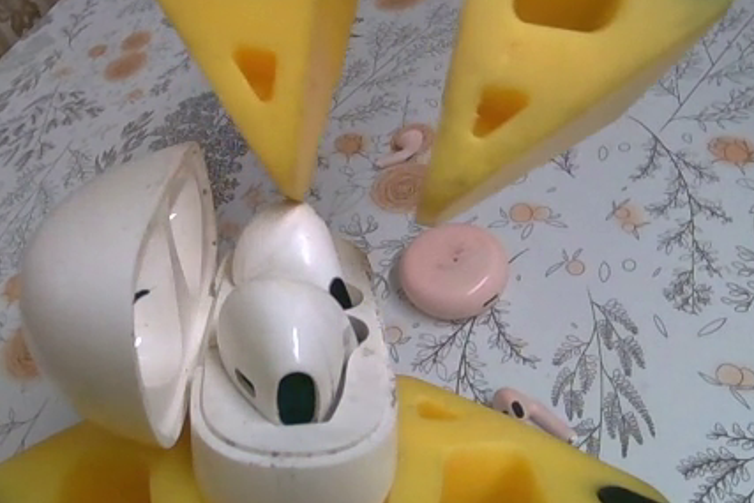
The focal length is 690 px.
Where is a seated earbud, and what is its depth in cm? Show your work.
Pixel: (285, 336)
Edge pixels: (259, 411), (304, 282)
Apparent size = sqrt((304 - 259)^2 + (411 - 282)^2) = 137 px
Actual size: about 1.3 cm
Depth = focal length * actual size / apparent size = 690 * 1.3 / 137 = 6.5 cm
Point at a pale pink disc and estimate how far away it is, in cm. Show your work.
Pixel: (454, 269)
Edge pixels: (399, 271), (507, 271)
Apparent size = 507 - 399 = 108 px
Actual size: about 4.8 cm
Depth = focal length * actual size / apparent size = 690 * 4.8 / 108 = 30.7 cm
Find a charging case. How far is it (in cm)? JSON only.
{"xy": [124, 283], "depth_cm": 6.0}
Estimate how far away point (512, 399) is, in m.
0.262
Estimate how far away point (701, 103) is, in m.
0.368
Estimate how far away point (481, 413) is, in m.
0.077
